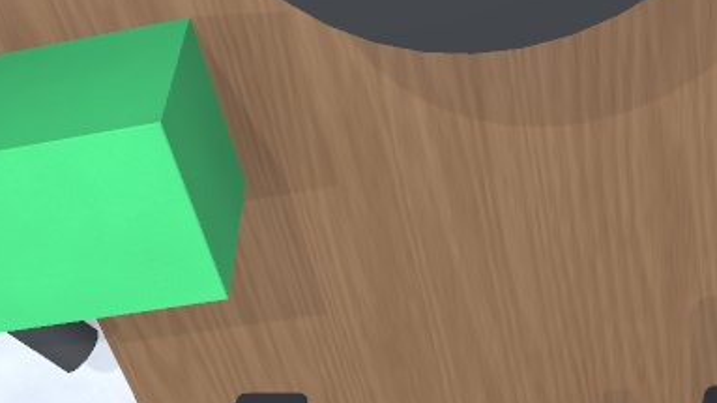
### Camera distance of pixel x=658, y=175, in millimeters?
269 mm.

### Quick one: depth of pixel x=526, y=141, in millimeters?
263 mm.

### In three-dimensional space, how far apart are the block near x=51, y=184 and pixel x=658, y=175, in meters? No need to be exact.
0.15 m.

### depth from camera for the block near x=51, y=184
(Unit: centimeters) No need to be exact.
22 cm.

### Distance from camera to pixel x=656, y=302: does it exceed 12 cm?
Yes.

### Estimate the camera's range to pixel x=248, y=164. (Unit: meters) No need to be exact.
0.27 m.

